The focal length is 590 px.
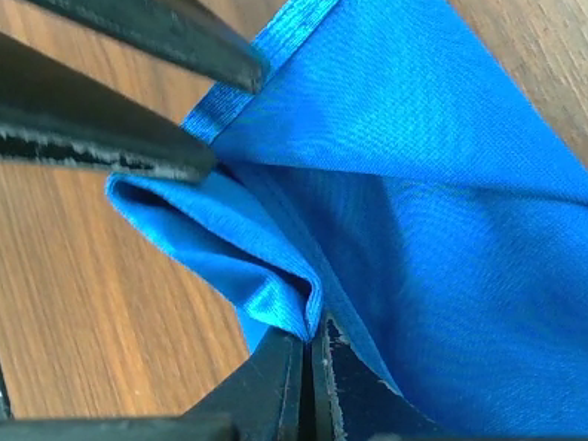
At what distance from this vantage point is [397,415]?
0.080 m

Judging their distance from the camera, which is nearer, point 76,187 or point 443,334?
point 443,334

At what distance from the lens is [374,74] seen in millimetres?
126

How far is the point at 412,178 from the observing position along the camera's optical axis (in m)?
0.125

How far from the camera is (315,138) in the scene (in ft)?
0.431

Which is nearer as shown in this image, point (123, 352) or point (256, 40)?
point (256, 40)

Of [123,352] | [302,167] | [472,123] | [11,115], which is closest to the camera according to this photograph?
[11,115]

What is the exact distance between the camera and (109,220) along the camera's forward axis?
0.727ft

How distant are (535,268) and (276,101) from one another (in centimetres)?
6.7

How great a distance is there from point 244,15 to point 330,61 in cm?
6.3

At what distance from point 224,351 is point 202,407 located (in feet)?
0.332

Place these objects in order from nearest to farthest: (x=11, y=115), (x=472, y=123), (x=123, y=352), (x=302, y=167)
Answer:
1. (x=11, y=115)
2. (x=472, y=123)
3. (x=302, y=167)
4. (x=123, y=352)

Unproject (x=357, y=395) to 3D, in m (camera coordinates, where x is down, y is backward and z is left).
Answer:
(0.027, -0.088, -0.010)

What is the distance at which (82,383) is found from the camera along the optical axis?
0.232 meters

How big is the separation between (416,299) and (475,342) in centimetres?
1.6

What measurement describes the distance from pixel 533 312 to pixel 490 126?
0.040 meters

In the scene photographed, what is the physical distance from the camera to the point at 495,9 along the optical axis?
0.438 ft

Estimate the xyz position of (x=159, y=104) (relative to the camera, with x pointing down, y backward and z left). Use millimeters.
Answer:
(-40, -204, 46)

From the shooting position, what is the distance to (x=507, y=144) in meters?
0.118

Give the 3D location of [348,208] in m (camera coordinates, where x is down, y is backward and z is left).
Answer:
(-0.003, -0.140, -0.013)

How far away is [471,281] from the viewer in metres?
0.127

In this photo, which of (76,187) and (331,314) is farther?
(76,187)

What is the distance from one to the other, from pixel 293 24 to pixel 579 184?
69 mm
